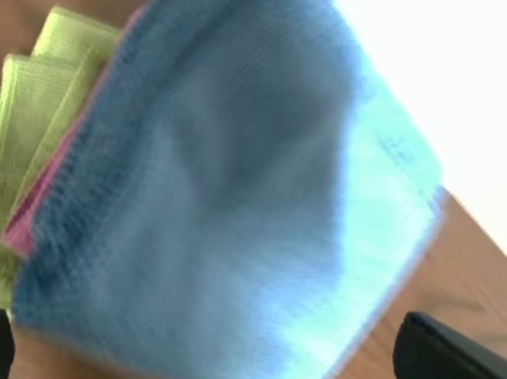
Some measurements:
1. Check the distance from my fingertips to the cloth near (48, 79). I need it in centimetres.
Approx. 13.7 centimeters.
